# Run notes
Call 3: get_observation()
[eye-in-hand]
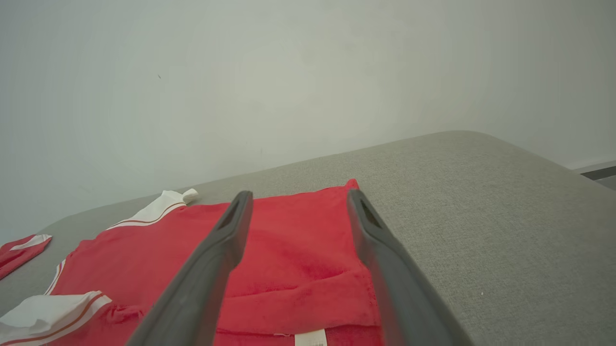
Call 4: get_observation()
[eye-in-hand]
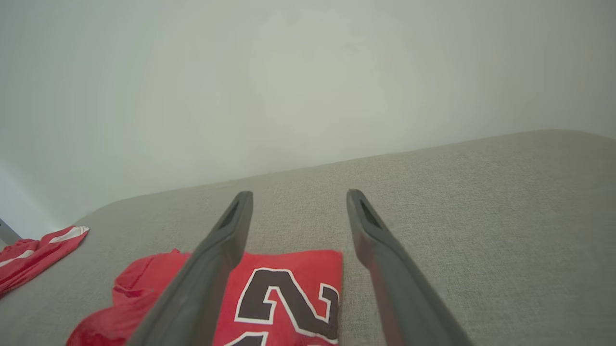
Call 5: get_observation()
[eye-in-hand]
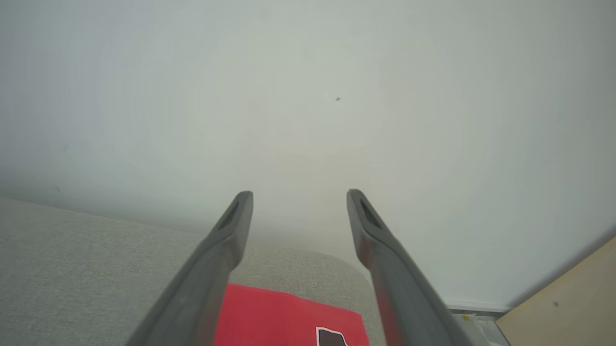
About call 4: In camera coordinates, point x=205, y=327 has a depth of 6.3 cm.
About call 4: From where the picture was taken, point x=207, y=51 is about 51.4 cm away.
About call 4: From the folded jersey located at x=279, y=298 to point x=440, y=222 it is 17.7 cm.
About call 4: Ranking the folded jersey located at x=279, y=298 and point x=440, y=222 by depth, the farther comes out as point x=440, y=222.
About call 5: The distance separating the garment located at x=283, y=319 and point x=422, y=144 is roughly 34.7 cm.
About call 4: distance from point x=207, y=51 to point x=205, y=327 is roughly 60.0 cm
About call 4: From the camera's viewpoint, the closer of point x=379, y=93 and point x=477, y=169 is point x=477, y=169.
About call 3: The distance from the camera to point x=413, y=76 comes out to 57.5 cm.
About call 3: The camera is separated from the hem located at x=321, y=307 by 19.2 cm.
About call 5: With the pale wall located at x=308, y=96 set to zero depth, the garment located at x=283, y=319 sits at -11.5 cm.
